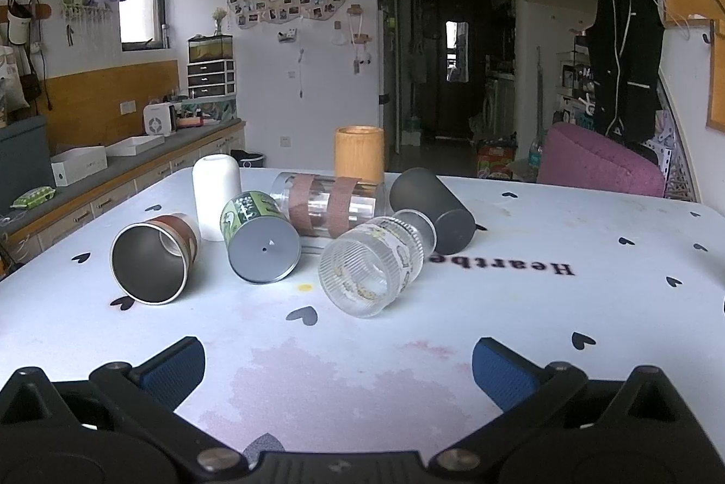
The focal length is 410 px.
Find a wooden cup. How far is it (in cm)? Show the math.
Position in the image: (359, 153)
Edges: (334, 155), (384, 155)
Size in the image = 384 - 334 = 50 px
Real size: about 6.5 cm
Distance = focal length * real size / size in the image = 410 * 6.5 / 50 = 53.3 cm
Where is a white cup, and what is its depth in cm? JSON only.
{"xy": [216, 197], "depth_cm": 46.7}
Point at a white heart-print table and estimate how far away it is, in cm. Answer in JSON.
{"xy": [557, 312], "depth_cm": 33.9}
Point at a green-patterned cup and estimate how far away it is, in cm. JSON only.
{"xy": [261, 236], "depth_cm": 38.2}
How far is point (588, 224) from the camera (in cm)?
52.0
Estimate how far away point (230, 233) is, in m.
0.38
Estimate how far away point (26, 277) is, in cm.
40.7
